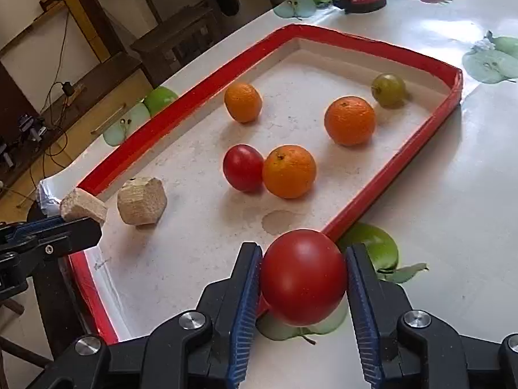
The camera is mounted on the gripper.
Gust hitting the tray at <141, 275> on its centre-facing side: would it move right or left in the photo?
Left.
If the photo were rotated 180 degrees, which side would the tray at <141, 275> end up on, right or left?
Right.
